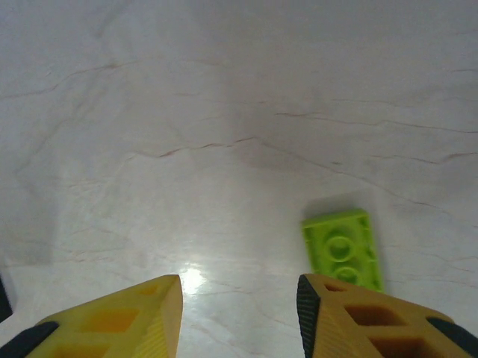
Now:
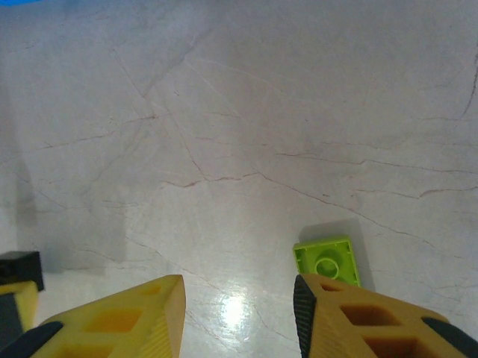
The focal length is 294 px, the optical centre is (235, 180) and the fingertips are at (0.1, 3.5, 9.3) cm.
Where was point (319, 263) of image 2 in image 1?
[330, 242]
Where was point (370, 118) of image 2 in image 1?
[391, 69]
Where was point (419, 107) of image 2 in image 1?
[449, 56]
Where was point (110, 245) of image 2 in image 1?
[64, 233]
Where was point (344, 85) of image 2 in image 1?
[363, 27]
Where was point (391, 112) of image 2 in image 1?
[416, 63]
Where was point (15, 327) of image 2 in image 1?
out of view
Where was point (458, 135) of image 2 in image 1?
out of view
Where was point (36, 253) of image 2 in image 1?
out of view
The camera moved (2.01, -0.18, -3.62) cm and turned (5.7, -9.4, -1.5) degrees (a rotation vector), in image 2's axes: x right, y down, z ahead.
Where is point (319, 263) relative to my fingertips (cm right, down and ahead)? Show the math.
In image 1: (330, 242)
Lens distortion: small
With the camera's turn undone = (330, 242) rotated by (-5.7, 9.4, 1.5) degrees = (388, 282)
Disparity in x = 388 − 319 = 69 px
Pixels from centre = 388 − 235 = 153 px
Depth = (focal length × move right − pixels from centre × move ahead) ÷ disparity = (294 × 2.01 − 153 × (-3.62)) ÷ 69 = (590.94 − (-553.86)) ÷ 69 = 1144.8 ÷ 69 = 16.6 cm
Right of the camera = (x − centre x) × depth ÷ focal length = (319 − 235) × 16.6 ÷ 294 = 4.7 cm
Down from the camera = (y − centre y) × depth ÷ focal length = (263 − 180) × 16.6 ÷ 294 = 4.7 cm
Offset = (right, down, depth) − fingertips = (4.7, 4.7, 16.6) − (0.1, 3.5, 9.3) = (4.6, 1.2, 7.3) cm
Would the fingertips close on that exact spot? no
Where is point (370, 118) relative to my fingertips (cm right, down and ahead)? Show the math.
In image 1: (391, 69)
Lens distortion: small
With the camera's turn undone = (391, 69) rotated by (-5.7, 9.4, 1.5) degrees = (455, 96)
Disparity in x = 455 − 370 = 85 px
Pixels from centre = 455 − 235 = 220 px
Depth = (focal length × move right − pixels from centre × move ahead) ÷ disparity = (294 × 2.01 − 220 × (-3.62)) ÷ 85 = (590.94 − (-796.4)) ÷ 85 = 1387.34 ÷ 85 = 16.3 cm
Right of the camera = (x − centre x) × depth ÷ focal length = (370 − 235) × 16.3 ÷ 294 = 7.5 cm
Down from the camera = (y − centre y) × depth ÷ focal length = (118 − 180) × 16.3 ÷ 294 = -3.4 cm
Offset = (right, down, depth) − fingertips = (7.5, -3.4, 16.3) − (0.1, 3.5, 9.3) = (7.4, -6.9, 7.0) cm
Would the fingertips close on that exact spot? no
